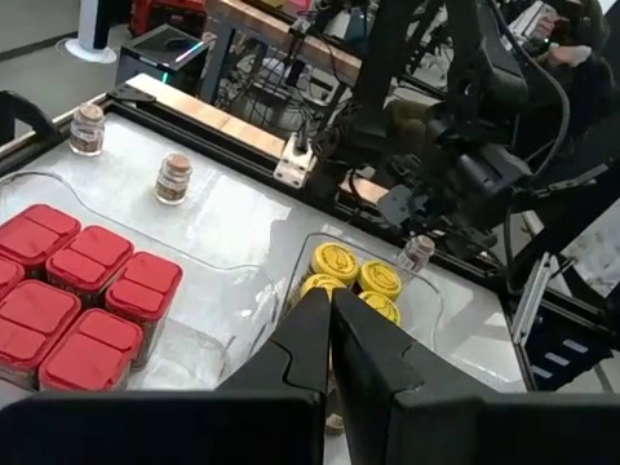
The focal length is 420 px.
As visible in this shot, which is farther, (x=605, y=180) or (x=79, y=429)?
(x=605, y=180)

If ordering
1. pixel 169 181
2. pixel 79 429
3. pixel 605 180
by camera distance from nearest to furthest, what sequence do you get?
1. pixel 79 429
2. pixel 169 181
3. pixel 605 180

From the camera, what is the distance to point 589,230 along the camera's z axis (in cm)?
288.7

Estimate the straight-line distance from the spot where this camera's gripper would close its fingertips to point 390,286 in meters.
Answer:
0.323

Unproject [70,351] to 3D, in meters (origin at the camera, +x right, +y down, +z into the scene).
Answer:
(-0.162, 0.081, 0.274)

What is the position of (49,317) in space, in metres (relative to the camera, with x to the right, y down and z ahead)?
(-0.184, 0.060, 0.285)

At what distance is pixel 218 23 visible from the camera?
162.5 cm

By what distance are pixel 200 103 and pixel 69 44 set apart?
2.497 meters

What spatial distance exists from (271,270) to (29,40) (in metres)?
2.873

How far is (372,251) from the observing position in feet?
2.241

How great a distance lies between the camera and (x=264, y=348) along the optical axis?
71 mm

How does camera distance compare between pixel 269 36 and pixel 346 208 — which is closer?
pixel 346 208

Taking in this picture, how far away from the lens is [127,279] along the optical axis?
0.337 m

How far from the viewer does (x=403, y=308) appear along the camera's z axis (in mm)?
606

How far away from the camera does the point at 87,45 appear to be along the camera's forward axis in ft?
8.866

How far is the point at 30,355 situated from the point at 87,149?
1.244 ft

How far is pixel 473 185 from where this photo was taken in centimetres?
43.9

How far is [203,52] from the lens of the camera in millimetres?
2002

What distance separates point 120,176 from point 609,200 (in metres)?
0.700

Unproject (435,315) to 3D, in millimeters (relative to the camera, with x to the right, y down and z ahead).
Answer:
(185, 123, 622)

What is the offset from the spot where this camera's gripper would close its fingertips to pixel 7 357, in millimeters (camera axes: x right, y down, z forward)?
(-200, 60, 147)

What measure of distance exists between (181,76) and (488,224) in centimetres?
168.1

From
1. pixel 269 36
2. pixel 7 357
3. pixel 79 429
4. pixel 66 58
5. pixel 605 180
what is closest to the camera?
pixel 79 429

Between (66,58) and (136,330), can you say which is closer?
(136,330)

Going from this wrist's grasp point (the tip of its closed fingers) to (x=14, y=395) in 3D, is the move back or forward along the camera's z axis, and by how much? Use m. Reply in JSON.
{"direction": "forward", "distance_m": 0.165}

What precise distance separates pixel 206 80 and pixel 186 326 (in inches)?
60.04

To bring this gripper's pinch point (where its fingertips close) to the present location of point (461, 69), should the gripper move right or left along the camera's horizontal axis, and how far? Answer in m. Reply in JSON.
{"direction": "right", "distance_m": 0.158}
